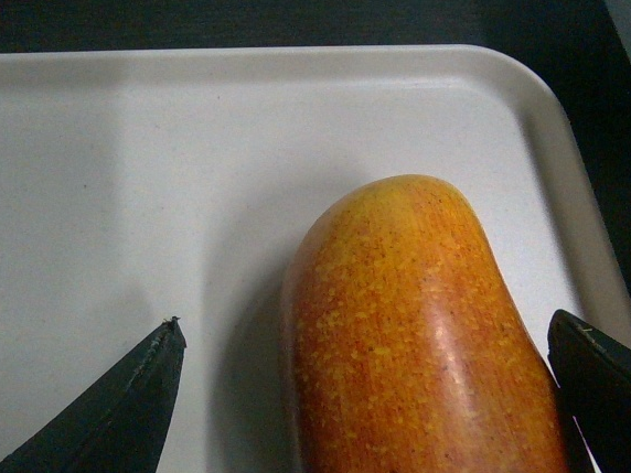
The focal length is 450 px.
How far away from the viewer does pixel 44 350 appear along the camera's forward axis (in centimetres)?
11.9

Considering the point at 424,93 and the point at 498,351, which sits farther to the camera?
the point at 424,93

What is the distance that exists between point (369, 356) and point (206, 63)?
116 mm

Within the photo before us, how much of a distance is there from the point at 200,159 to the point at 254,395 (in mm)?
74

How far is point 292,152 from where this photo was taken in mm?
146

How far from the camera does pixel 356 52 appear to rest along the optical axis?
0.153 meters

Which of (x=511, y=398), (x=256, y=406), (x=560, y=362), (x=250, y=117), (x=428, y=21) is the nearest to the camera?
(x=511, y=398)

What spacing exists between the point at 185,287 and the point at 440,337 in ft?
0.256

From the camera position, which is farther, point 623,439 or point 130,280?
point 130,280

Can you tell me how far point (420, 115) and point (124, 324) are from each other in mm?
116

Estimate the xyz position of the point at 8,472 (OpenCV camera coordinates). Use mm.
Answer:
(-43, 33, 62)

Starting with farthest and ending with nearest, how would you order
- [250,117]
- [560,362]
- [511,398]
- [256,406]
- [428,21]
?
[428,21]
[250,117]
[256,406]
[560,362]
[511,398]

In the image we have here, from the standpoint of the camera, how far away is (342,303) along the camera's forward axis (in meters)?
0.080

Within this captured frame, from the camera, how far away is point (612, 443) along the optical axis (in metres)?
0.080

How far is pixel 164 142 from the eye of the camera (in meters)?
0.143

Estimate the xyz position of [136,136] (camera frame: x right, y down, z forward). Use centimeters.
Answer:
(-5.7, -3.2, 14.3)

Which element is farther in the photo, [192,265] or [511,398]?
[192,265]

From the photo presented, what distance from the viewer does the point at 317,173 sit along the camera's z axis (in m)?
0.144

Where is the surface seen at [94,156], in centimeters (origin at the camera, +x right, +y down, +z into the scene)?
(-6.9, -2.5, 14.0)

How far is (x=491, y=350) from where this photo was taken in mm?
77

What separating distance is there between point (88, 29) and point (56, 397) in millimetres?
122

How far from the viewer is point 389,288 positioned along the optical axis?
0.265 ft

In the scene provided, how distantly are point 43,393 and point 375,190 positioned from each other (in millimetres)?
99
